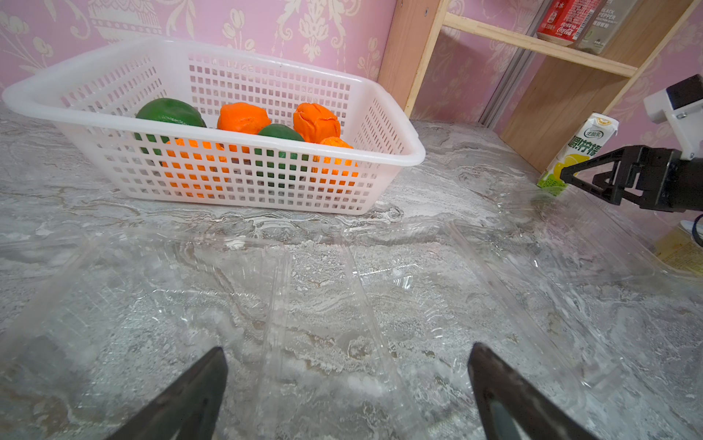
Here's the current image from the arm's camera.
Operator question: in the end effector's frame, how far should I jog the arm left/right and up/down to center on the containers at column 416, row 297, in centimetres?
7.1 centimetres right, 10.0 centimetres down
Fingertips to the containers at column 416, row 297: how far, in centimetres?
About 18.0 centimetres
